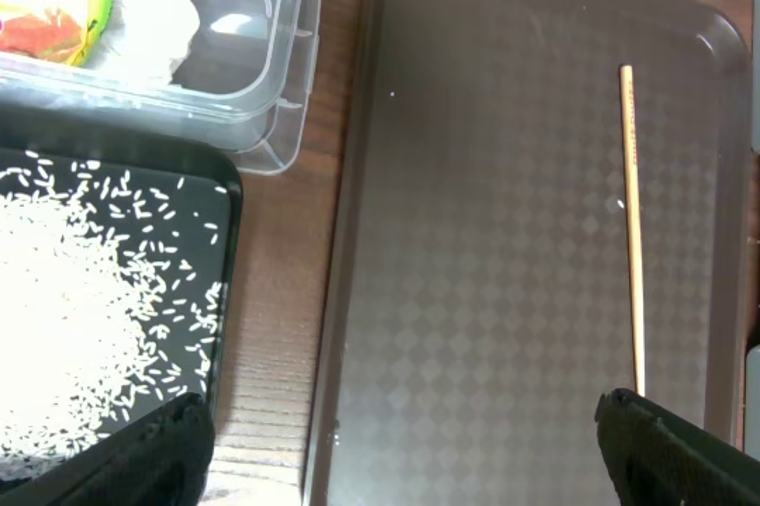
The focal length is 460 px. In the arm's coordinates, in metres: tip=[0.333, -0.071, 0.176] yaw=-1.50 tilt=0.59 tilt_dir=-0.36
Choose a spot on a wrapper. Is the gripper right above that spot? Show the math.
Wrapper: at (33, 30)
Spot straight below the gripper: (316, 333)
Offset right in the image ≈ -0.142 m
Offset up in the image ≈ 0.148 m
Image right, in the arm's axes = (cos(yaw), sin(yaw)) = (cos(-1.50), sin(-1.50)) = (0.071, -0.997)
Image up, in the arm's axes = (-sin(yaw), cos(yaw)) = (0.997, 0.071)
Move = offset right × image right + offset up × image up = -0.142 × (0.071, -0.997) + 0.148 × (0.997, 0.071) = (0.137, 0.152) m
Goal = tip + move = (0.333, -0.071) + (0.137, 0.152) = (0.470, 0.081) m
Length of the move = √(0.137² + 0.152²) = 0.205 m
Lined up (within 0.02 m)? 0.205 ≥ 0.02, so no
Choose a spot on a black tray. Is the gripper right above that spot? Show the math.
Black tray: at (231, 211)
Spot straight below the gripper: (316, 333)
Offset right in the image ≈ -0.050 m
Offset up in the image ≈ 0.070 m
Image right, in the arm's axes = (cos(yaw), sin(yaw)) = (cos(-1.50), sin(-1.50)) = (0.071, -0.997)
Image up, in the arm's axes = (-sin(yaw), cos(yaw)) = (0.997, 0.071)
Move = offset right × image right + offset up × image up = -0.050 × (0.071, -0.997) + 0.070 × (0.997, 0.071) = (0.066, 0.055) m
Goal = tip + move = (0.333, -0.071) + (0.066, 0.055) = (0.399, -0.016) m
Length of the move = √(0.066² + 0.055²) = 0.086 m
Lined up (within 0.02 m)? 0.086 ≥ 0.02, so no
